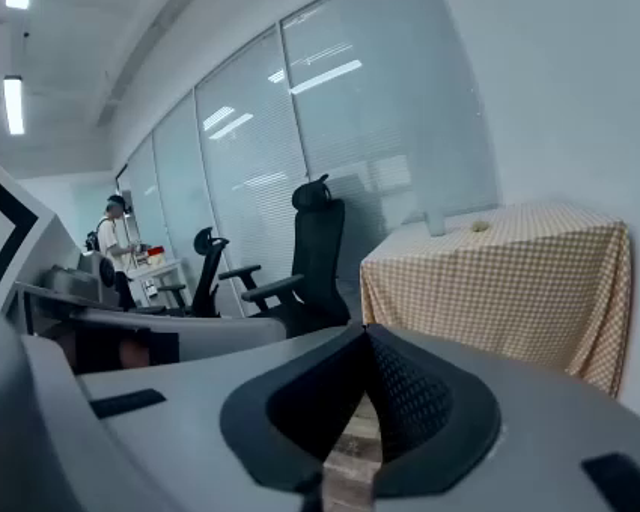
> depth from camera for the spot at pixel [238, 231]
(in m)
Roughly 1.88 m
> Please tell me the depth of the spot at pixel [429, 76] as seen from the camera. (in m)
Roughly 0.87 m
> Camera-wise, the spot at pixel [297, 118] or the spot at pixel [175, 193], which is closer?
The spot at pixel [297, 118]
